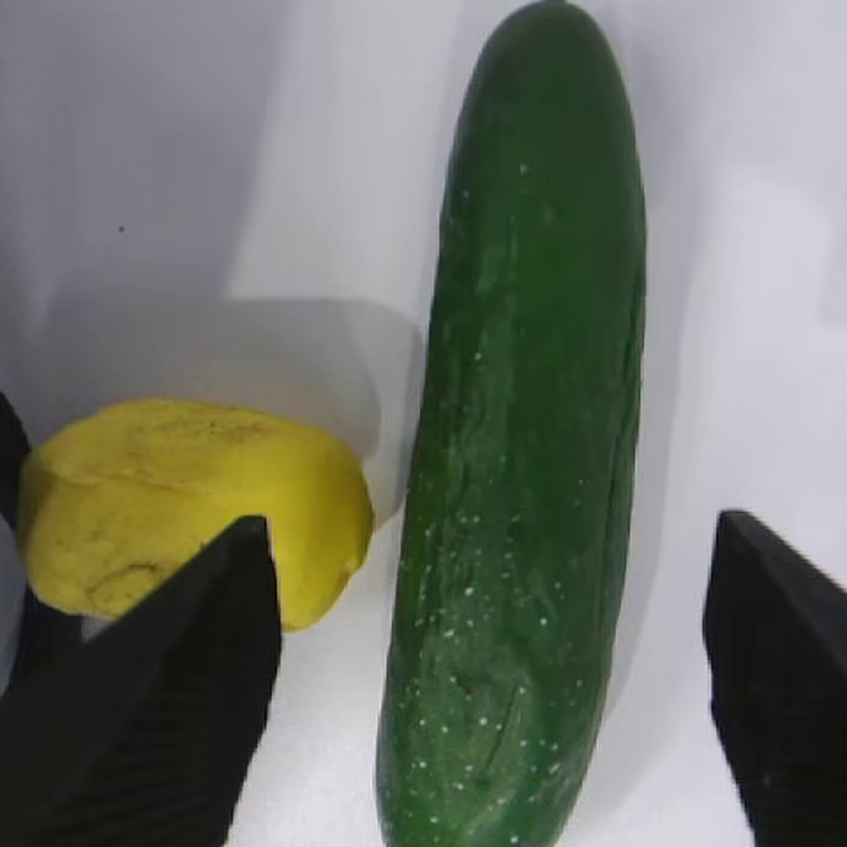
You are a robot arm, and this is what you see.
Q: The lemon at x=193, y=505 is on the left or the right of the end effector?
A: left
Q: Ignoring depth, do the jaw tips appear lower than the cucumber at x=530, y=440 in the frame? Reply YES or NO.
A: YES.
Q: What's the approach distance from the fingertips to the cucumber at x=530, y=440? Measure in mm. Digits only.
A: 31
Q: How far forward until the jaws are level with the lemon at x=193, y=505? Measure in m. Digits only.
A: 0.034
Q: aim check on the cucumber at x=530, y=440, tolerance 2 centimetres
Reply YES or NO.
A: YES.
